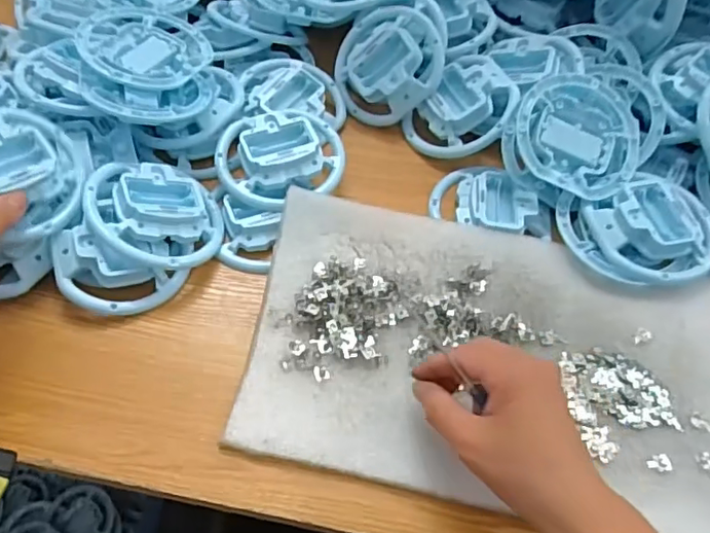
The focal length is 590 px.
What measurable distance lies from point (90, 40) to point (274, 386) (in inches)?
12.09

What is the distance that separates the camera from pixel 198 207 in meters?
0.436

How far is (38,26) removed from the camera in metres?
0.507

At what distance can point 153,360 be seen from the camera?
1.303ft

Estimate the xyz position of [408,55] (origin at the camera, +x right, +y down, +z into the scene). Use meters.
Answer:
(0.044, -0.181, 0.507)

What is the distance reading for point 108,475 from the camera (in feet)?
1.142

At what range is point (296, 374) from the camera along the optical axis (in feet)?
1.281

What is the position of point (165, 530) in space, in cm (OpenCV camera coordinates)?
(-26.4, 36.4, 79.5)

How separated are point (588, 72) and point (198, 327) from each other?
1.291ft

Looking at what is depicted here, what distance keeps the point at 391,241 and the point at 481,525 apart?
210 millimetres

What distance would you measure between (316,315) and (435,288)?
92 millimetres

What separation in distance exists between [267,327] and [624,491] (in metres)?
0.248

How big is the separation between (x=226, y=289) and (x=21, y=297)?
0.486 feet

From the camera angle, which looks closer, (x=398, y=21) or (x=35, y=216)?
(x=35, y=216)

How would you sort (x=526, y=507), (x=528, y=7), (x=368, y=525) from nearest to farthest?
(x=526, y=507) < (x=368, y=525) < (x=528, y=7)

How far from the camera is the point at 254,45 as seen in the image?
1.812ft

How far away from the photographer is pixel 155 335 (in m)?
0.408

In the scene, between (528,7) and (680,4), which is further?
(528,7)

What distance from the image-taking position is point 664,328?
1.441 feet

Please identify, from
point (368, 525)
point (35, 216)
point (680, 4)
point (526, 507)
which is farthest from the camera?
point (680, 4)

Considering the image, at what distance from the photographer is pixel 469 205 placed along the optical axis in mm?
482

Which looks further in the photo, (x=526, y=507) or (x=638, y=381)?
(x=638, y=381)

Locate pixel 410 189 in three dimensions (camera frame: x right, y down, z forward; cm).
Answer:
(4.7, -6.8, 52.4)
